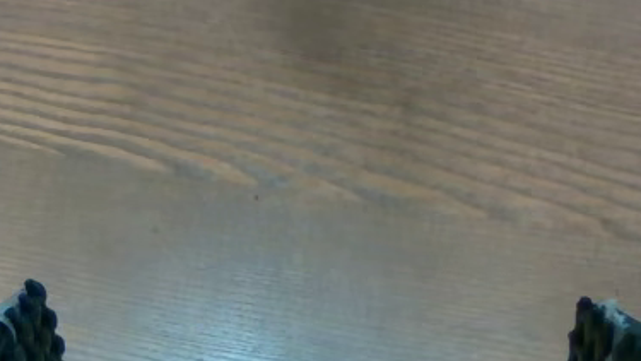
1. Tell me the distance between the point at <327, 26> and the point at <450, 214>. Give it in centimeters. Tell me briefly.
15.9 cm or so.
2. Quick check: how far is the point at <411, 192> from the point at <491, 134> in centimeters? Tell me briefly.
Close to 7.1 cm.
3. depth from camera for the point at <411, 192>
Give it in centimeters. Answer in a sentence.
It's 38.7 cm away.
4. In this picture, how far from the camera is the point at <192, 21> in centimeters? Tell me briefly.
Around 39.1 cm.
